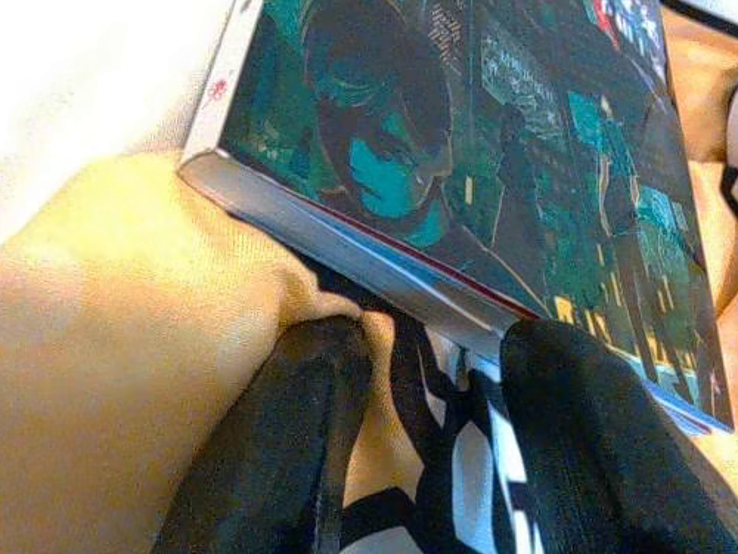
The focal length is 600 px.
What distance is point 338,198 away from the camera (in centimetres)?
8.5

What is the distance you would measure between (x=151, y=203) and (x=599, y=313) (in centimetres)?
9.4

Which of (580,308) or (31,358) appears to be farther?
(580,308)

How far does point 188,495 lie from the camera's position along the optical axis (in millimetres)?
67

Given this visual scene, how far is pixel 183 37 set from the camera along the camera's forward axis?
10.8 centimetres

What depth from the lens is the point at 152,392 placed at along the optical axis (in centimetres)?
7.5

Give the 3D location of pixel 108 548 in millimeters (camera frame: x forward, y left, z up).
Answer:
(75, 32, -34)

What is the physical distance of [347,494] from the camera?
0.316ft

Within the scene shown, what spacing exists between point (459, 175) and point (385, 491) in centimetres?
5.6

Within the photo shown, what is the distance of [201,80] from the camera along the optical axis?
0.11 m

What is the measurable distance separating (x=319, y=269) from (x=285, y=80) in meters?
0.03

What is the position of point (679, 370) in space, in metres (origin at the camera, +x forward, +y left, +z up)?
(0.143, -0.076, -0.023)

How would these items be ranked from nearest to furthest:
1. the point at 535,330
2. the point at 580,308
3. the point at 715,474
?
the point at 715,474 < the point at 535,330 < the point at 580,308

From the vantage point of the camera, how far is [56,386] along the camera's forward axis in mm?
71

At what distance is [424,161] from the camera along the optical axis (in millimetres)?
101

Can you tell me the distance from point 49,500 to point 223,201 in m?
0.04

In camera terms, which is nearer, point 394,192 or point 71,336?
point 71,336

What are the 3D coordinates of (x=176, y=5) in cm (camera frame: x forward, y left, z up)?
(10.9, 3.5, 4.9)

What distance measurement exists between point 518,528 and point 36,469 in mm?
83

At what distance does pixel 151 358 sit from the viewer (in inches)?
2.97

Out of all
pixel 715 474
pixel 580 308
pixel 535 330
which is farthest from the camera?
pixel 580 308

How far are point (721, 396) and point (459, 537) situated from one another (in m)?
0.09

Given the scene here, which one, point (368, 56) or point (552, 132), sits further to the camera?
point (552, 132)
